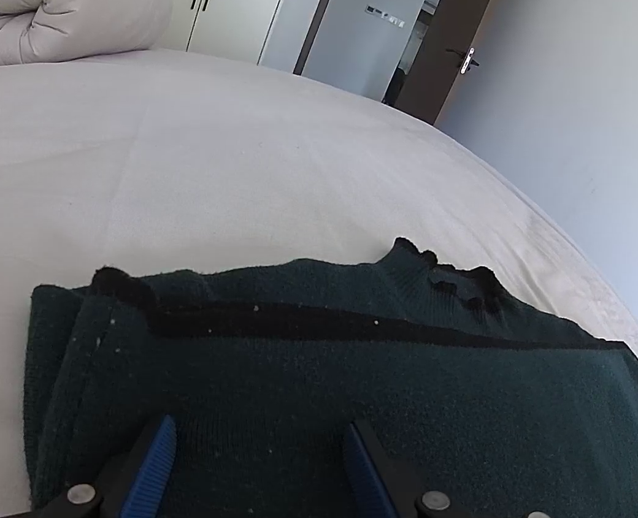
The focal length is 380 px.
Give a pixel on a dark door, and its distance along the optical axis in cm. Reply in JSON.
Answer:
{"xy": [461, 63], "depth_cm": 184.6}

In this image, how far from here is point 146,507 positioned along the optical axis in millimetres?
65

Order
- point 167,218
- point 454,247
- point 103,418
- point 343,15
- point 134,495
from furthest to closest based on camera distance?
point 343,15, point 454,247, point 167,218, point 103,418, point 134,495

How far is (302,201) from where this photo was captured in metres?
0.29

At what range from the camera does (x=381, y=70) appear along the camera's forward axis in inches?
123.08

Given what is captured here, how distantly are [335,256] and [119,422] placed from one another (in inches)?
6.76

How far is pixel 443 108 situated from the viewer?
2014 millimetres

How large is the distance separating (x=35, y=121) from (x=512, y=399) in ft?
1.49

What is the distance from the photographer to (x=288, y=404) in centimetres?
12.0

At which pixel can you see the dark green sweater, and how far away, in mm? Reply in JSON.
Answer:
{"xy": [381, 395], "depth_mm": 140}

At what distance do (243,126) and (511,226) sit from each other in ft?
1.32

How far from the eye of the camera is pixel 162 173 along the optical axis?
0.26 meters

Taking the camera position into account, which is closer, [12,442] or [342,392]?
[12,442]

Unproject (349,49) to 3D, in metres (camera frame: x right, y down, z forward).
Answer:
(0.311, -1.713, 2.745)

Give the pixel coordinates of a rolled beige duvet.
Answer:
[32, 5]

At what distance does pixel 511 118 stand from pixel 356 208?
1.90 m

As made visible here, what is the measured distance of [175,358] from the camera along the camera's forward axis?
0.386 feet

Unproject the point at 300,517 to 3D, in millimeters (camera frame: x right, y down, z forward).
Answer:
(-3, 72, 89)

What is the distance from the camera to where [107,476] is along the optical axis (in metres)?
0.07

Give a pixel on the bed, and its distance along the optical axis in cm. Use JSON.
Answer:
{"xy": [74, 180], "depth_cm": 21.4}

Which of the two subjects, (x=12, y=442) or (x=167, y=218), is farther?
(x=167, y=218)
